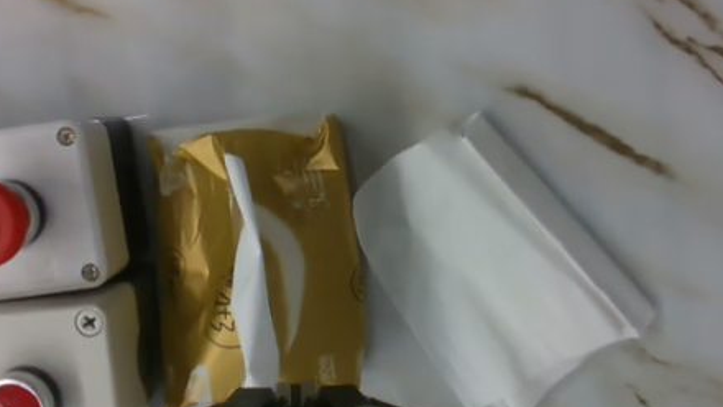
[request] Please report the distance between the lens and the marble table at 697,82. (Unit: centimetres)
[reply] Approximately 36.4 cm
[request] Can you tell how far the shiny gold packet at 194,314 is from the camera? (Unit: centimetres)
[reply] Approximately 33.3 cm
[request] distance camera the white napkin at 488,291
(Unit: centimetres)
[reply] Approximately 36.9 cm
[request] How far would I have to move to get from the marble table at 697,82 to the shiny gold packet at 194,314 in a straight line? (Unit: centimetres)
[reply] Approximately 25.9 cm
